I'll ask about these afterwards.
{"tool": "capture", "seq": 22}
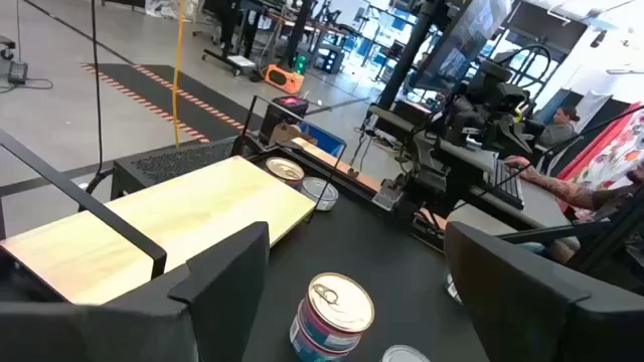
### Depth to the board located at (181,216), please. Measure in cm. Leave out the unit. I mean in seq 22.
46.1

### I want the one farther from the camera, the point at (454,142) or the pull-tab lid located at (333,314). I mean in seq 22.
point at (454,142)

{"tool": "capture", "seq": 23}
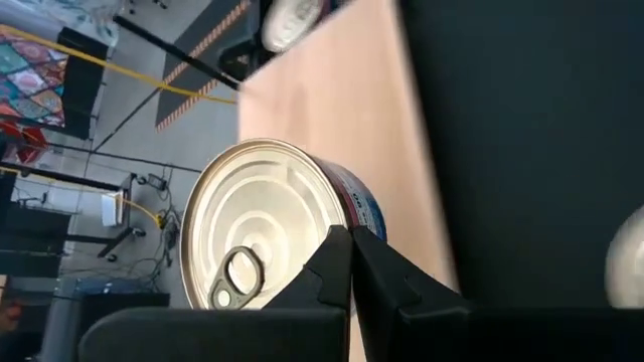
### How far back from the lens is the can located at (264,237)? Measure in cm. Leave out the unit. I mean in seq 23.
13.0

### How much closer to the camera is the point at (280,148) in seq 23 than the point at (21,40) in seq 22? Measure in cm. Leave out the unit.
252.3

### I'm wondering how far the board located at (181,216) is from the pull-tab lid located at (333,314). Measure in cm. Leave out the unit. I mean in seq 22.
25.3

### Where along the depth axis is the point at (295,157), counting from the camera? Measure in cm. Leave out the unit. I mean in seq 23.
12.4

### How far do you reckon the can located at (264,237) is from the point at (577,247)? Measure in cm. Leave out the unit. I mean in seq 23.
16.9

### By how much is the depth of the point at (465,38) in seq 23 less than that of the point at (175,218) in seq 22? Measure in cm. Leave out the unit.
20.5

